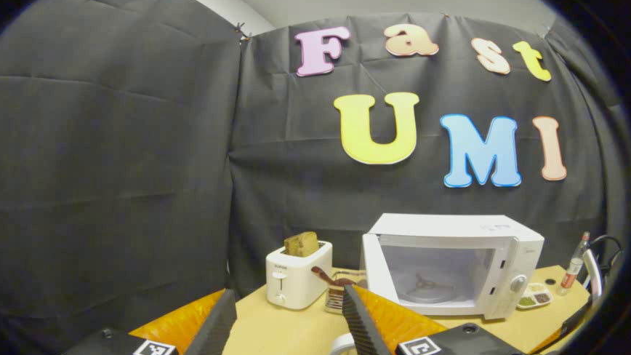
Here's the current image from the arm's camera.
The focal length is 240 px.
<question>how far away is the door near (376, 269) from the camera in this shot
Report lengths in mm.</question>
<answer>I'd say 299 mm.</answer>
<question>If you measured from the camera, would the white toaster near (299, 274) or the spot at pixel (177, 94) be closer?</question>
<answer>The white toaster near (299, 274), I think.</answer>
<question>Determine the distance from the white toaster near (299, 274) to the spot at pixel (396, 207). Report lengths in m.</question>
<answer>The distance is about 0.506 m.</answer>
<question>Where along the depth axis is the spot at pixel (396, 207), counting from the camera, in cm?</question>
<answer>It's 86.2 cm away.</answer>
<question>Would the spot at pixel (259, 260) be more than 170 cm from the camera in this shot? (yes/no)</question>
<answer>No</answer>
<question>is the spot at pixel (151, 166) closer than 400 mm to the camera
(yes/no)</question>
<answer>No</answer>
